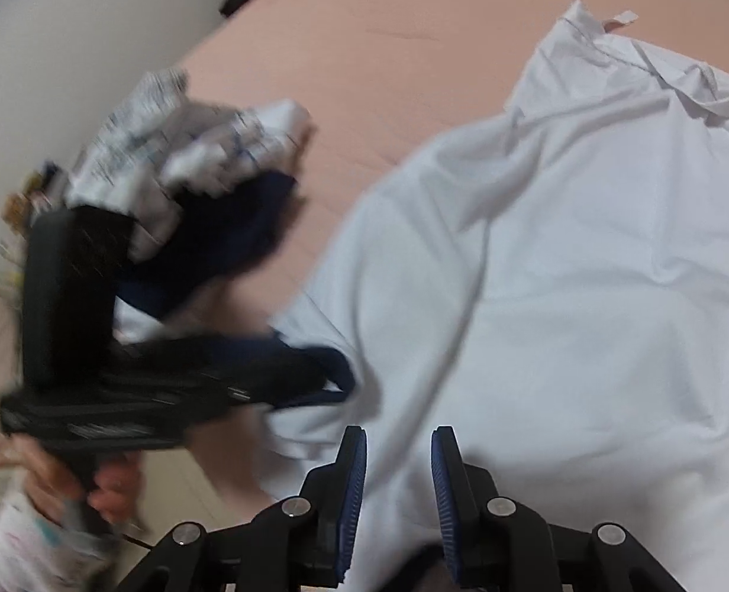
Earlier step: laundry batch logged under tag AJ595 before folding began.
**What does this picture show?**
A wrist or gripper camera view of white fabric spread on a pinkish surface, with black gripper jaws in the foreground and a hand holding another black device at the left.

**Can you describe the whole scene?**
A large piece of white fabric is spread over a pinkish surface, with black gripper jaws reaching in from the bottom. On the left, a hand holds a black device near the edge of the fabric. Behind it is a pile of crumpled cloth, some of it patterned and some dark blue, and a pale wall shows in the top left corner.

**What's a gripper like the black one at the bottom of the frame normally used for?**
It's used for grasping and holding objects so they can be moved.

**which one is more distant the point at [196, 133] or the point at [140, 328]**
The point at [140, 328]

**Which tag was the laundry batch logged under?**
The batch was logged under tag AJ595.

